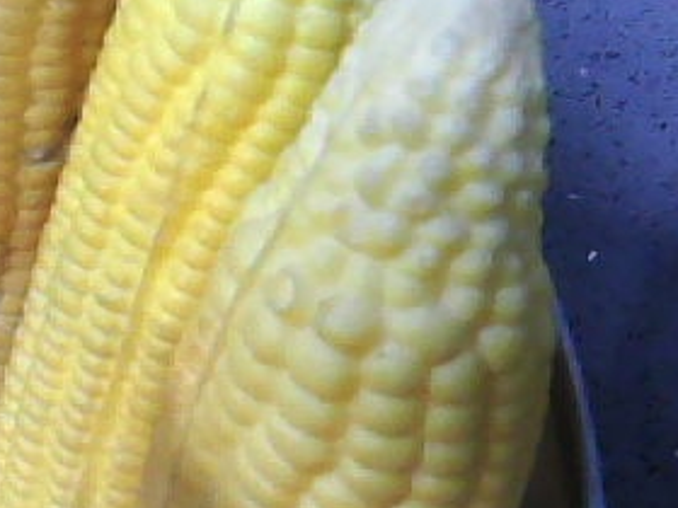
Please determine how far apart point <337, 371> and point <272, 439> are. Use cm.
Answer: 1.2 cm.
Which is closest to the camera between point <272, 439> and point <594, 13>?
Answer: Point <272, 439>.
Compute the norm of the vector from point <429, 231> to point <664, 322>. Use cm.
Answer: 20.3 cm.
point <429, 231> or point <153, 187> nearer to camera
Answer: Point <429, 231>.
